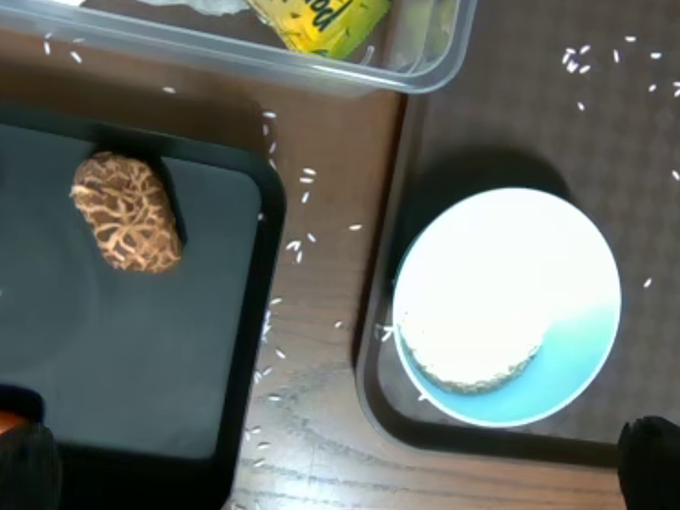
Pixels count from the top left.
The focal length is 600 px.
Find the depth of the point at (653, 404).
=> 36.7 centimeters
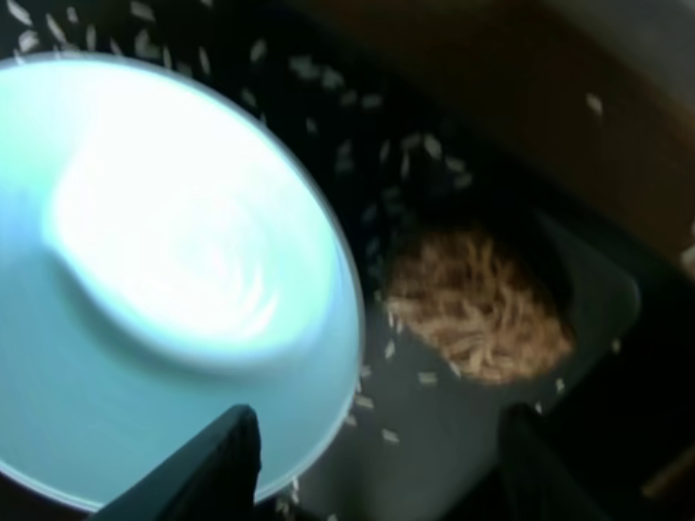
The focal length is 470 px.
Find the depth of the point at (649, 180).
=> 13.8 centimeters
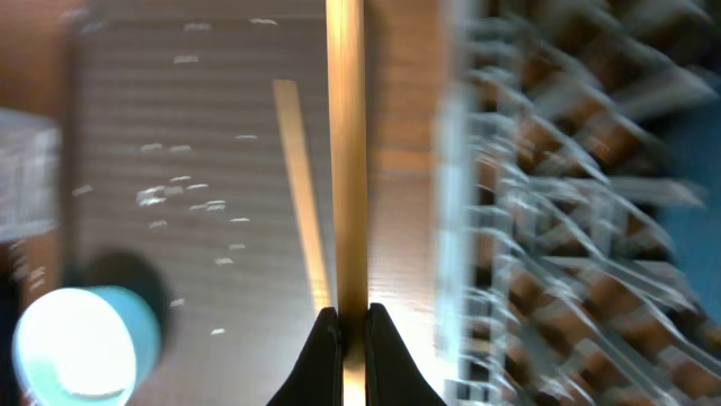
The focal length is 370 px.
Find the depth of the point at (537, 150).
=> 26.7 centimeters
